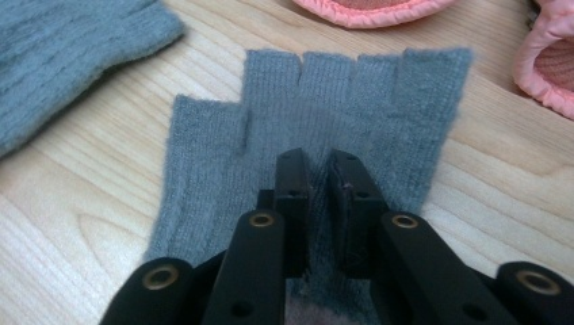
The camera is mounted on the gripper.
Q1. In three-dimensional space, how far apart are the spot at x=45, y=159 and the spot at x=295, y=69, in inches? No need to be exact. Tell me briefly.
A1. The straight-line distance between the spot at x=45, y=159 and the spot at x=295, y=69 is 4 inches.

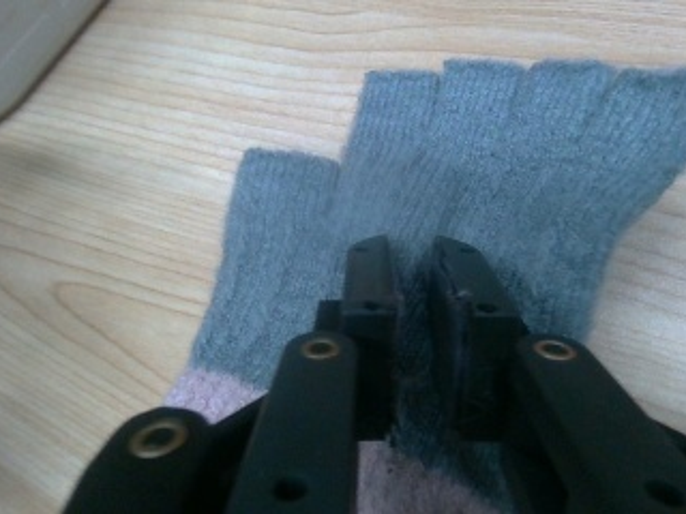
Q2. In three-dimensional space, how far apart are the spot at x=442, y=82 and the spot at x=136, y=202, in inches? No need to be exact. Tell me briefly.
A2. The straight-line distance between the spot at x=442, y=82 and the spot at x=136, y=202 is 4 inches.

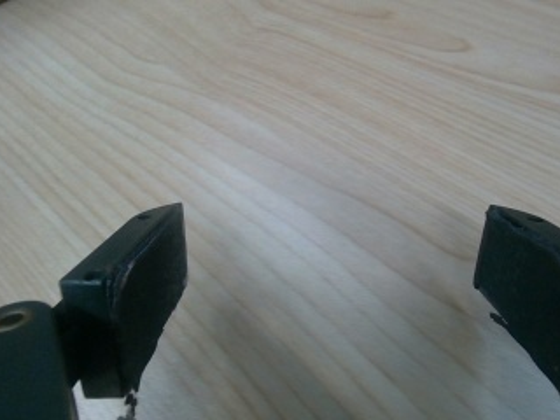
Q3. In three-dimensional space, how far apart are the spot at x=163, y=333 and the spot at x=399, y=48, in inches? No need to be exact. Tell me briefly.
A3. The straight-line distance between the spot at x=163, y=333 and the spot at x=399, y=48 is 6 inches.

